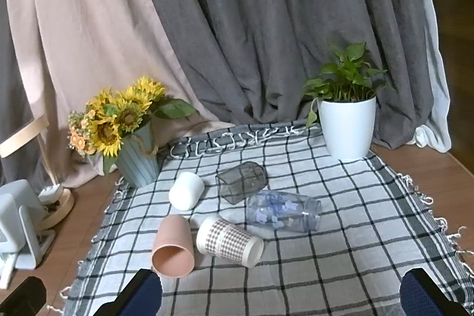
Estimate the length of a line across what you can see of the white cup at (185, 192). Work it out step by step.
Real size: about 6.6 cm
Opposite edges: (172, 184), (198, 200)
Apparent size = sqrt((198 - 172)^2 + (200 - 184)^2) = 31 px
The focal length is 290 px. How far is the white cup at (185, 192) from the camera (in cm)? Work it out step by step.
Distance = focal length * real size / apparent size = 290 * 6.6 / 31 = 61.7 cm
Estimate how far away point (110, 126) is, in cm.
55.7
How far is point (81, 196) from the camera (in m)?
0.750
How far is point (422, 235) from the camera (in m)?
0.460
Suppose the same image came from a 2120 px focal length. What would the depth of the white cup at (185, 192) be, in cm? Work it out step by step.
Distance = focal length * real size / apparent size = 2120 * 6.6 / 31 = 451.4 cm
